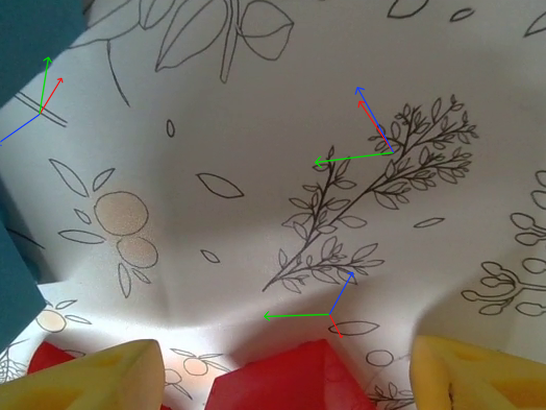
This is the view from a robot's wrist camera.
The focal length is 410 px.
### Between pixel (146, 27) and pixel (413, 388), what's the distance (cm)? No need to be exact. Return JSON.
{"result_cm": 9}

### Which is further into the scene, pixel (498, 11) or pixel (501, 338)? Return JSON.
{"result": "pixel (501, 338)"}

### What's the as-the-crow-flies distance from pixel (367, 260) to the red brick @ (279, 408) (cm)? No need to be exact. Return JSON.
{"result_cm": 4}

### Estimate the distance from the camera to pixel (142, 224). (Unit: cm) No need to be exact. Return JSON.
{"result_cm": 9}

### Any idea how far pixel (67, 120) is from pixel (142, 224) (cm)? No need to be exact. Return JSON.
{"result_cm": 3}

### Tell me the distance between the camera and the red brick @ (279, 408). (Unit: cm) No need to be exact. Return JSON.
{"result_cm": 8}

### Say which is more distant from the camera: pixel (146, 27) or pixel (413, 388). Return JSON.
{"result": "pixel (413, 388)"}

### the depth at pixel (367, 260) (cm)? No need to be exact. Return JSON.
{"result_cm": 9}

